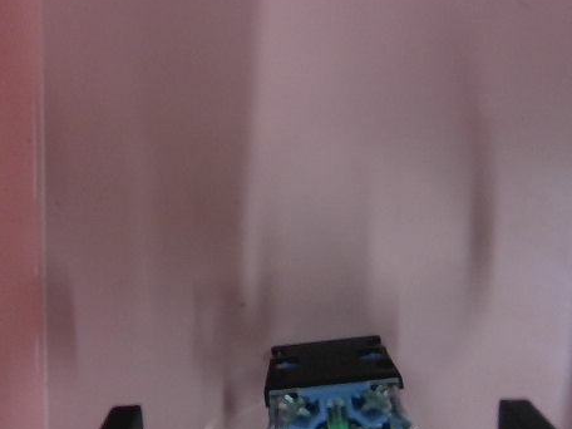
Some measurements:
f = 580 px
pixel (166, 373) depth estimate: 172 millimeters
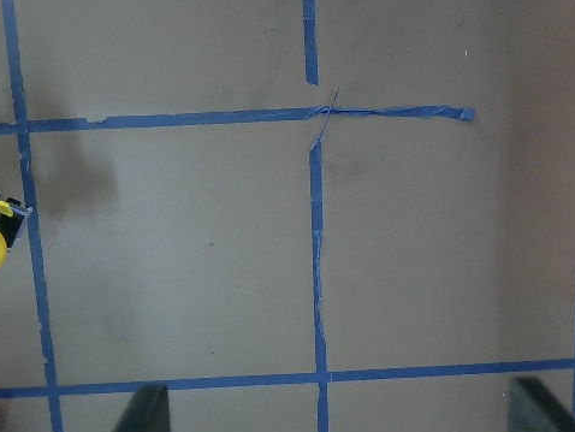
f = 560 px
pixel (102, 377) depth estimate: 506 millimeters
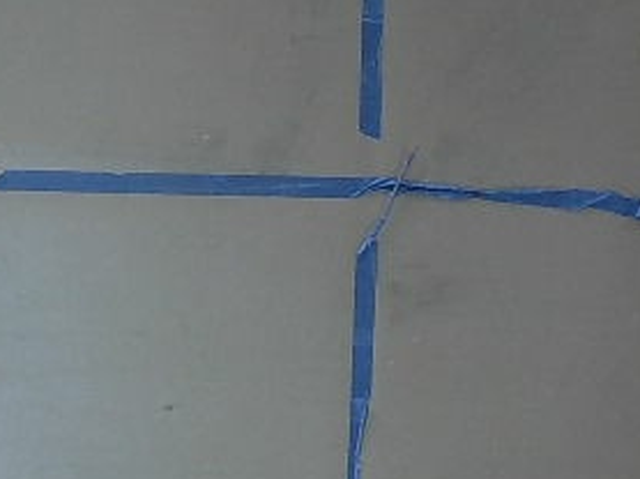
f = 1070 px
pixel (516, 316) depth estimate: 507 millimeters
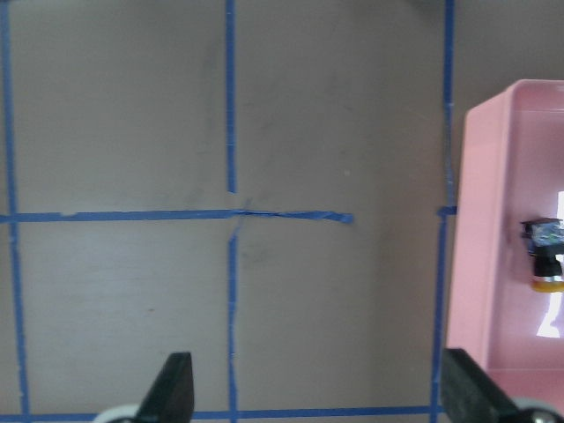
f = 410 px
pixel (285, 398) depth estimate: 476 millimeters
